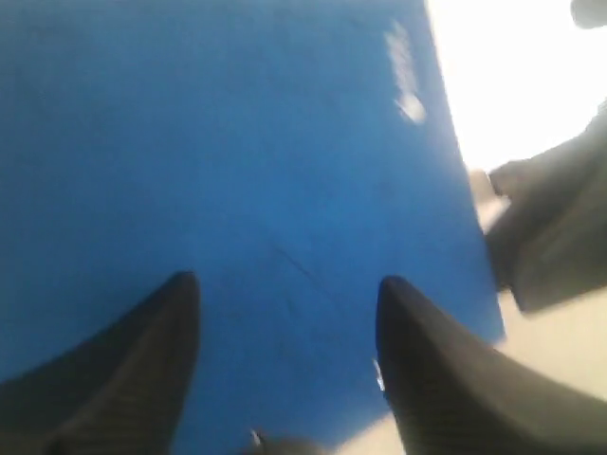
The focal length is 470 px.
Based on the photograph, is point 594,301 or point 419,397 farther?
point 594,301

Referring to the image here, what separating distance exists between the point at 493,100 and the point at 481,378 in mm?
254

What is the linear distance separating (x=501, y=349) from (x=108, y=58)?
247mm

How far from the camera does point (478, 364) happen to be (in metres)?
0.079

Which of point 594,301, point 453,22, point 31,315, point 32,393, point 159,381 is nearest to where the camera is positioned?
point 32,393

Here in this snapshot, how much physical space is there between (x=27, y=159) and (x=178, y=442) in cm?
7.9

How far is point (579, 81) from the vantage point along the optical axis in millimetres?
373

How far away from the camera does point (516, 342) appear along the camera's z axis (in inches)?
10.79

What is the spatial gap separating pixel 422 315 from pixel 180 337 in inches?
2.02

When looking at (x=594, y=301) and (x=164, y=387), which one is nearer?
(x=164, y=387)

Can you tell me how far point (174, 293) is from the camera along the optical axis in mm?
101

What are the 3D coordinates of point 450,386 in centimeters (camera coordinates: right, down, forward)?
(2.5, 3.0, 7.9)

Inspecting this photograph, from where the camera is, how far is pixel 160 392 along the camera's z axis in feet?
0.289

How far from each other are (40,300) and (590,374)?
1.144 ft

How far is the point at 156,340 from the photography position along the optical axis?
8.3 cm

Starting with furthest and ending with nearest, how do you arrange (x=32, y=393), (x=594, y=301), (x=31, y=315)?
(x=594, y=301) → (x=31, y=315) → (x=32, y=393)

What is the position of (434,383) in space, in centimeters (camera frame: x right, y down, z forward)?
(2.5, 3.3, 8.7)

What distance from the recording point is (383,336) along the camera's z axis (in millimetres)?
118

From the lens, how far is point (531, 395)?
0.222ft

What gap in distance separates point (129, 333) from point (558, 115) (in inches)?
13.76

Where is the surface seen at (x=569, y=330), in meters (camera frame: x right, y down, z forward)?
(0.178, 0.082, 0.314)

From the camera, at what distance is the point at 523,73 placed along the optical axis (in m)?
0.319
